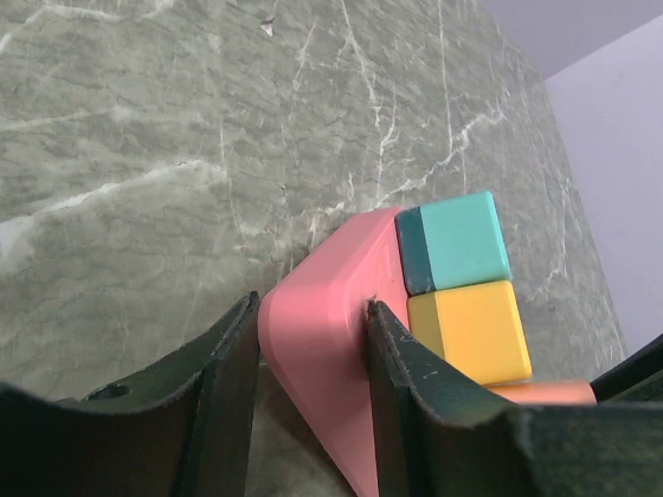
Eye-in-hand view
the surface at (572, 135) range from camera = 75.0 centimeters
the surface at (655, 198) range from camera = 64.8 centimeters
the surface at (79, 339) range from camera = 14.5 centimeters
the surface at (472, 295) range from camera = 19.0 centimeters
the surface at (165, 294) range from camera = 17.1 centimeters
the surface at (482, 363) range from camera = 18.2 centimeters
